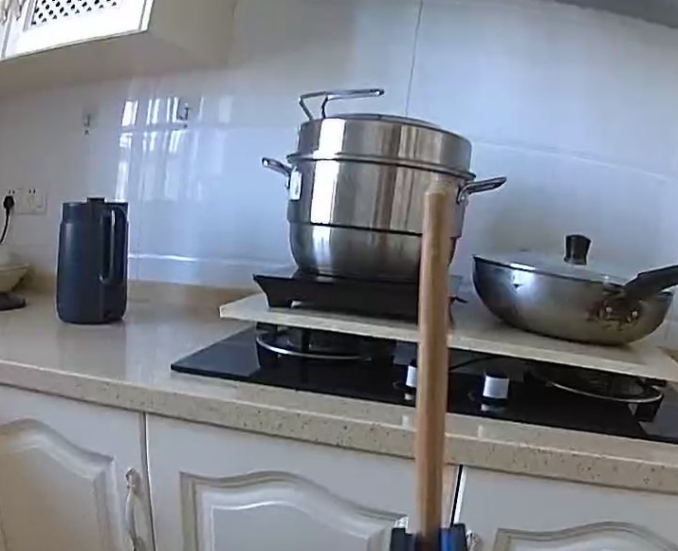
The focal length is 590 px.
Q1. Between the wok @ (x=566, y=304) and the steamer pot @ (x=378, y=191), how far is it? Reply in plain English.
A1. The straight-line distance between the steamer pot @ (x=378, y=191) and the wok @ (x=566, y=304) is 30 centimeters.

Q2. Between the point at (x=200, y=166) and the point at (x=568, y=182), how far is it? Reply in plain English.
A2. The straight-line distance between the point at (x=568, y=182) and the point at (x=200, y=166) is 80 centimeters.

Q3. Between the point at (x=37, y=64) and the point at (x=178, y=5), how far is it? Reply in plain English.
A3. The straight-line distance between the point at (x=178, y=5) and the point at (x=37, y=64) is 37 centimeters.

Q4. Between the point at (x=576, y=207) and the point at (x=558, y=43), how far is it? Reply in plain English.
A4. The straight-line distance between the point at (x=558, y=43) and the point at (x=576, y=207) is 35 centimeters.

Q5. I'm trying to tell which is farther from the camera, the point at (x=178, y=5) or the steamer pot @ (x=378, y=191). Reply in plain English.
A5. Of the point at (x=178, y=5) and the steamer pot @ (x=378, y=191), the more distant from the viewpoint is the point at (x=178, y=5).

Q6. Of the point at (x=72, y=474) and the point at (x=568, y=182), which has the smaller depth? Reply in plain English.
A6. Between the point at (x=72, y=474) and the point at (x=568, y=182), the one closer to the camera is the point at (x=72, y=474).

